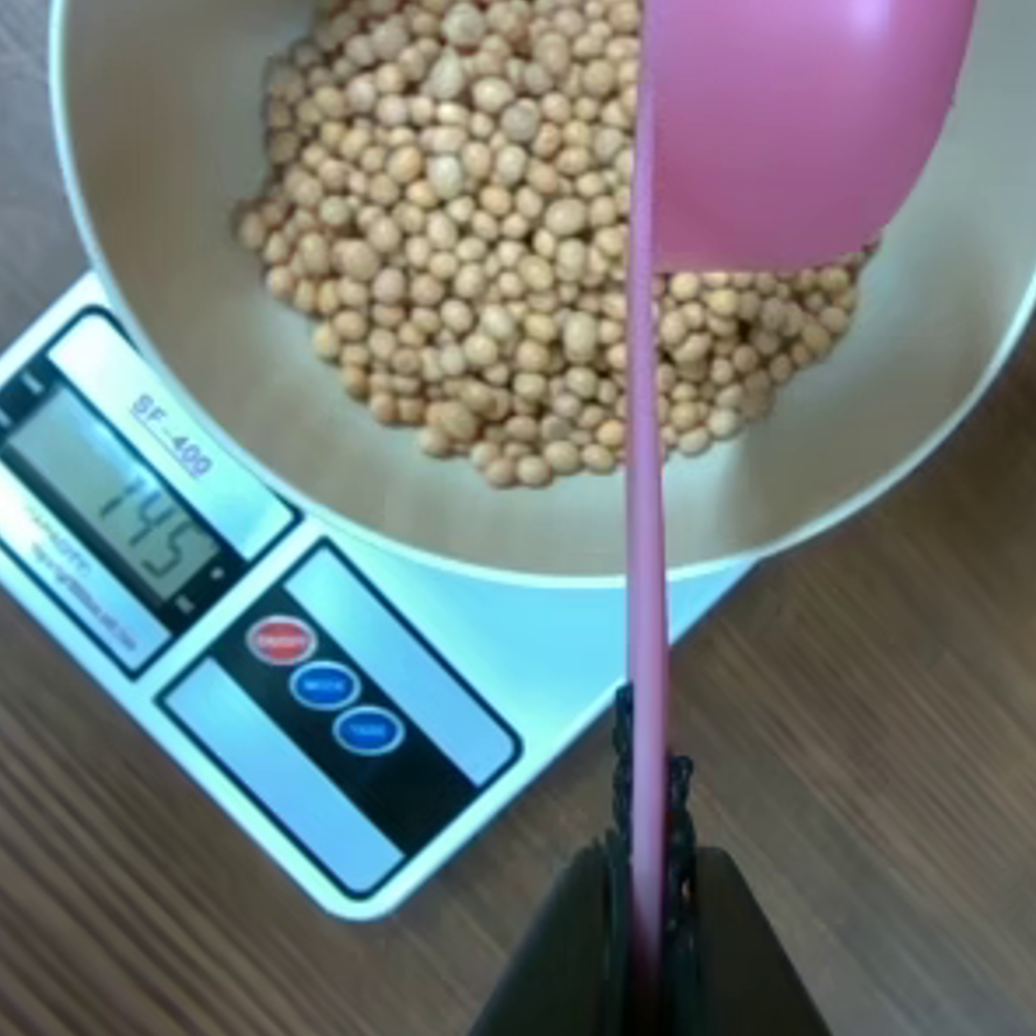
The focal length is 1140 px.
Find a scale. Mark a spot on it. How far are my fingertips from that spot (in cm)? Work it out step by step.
Where the fingertips would meet: pixel (650, 905), depth ≈ 9.5 cm
Scale: pixel (358, 684), depth ≈ 25.9 cm
Forward = object depth - fingertip depth = 25.9 - 9.5 = 16.4 cm
Right of the fingertips ≈ -6.7 cm
Down from the fingertips ≈ 1.0 cm
Straight-line distance = sqrt(forward^2 + right^2 + down^2) = sqrt(16.4^2 + (-6.7)^2 + 1.0^2) = 17.7 cm
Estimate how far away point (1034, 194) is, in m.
0.199
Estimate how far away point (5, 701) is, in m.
0.267
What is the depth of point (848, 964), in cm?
29.0
